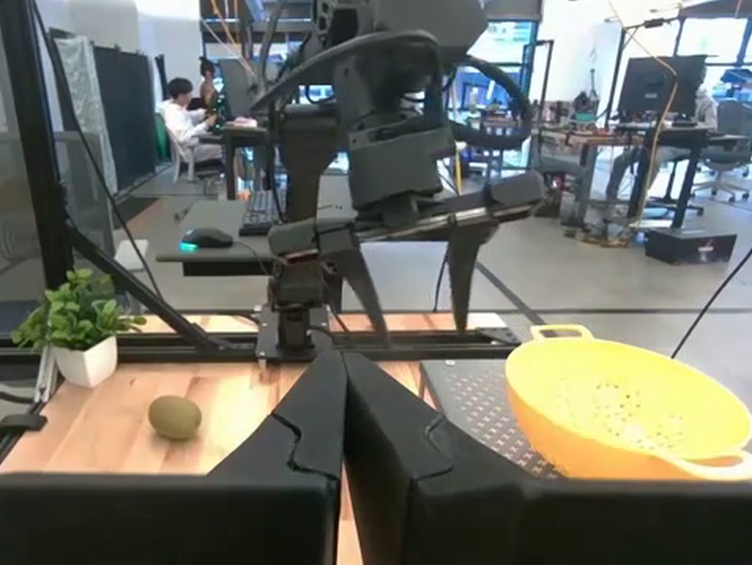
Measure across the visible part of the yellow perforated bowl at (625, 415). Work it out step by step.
True size ≈ 15.7 cm
Opposite edges: (509, 400), (742, 404)
Apparent size = √((742 − 509)² + (404 − 400)²) = 233 px
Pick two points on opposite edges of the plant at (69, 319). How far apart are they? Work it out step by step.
True size ≈ 9.8 cm
Opposite edges: (46, 293), (92, 345)
Apparent size = √((92 − 46)² + (345 − 293)²) = 69 px
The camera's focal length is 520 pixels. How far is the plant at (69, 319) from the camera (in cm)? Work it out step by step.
Depth = focal length × true size / apparent size = 520 × 9.8 / 69 = 73.9 cm
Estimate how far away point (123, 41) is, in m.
5.84
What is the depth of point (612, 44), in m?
4.97
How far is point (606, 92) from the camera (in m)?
5.05
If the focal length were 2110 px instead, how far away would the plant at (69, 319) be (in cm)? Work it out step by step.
Depth = focal length × true size / apparent size = 2110 × 9.8 / 69 = 299.7 cm
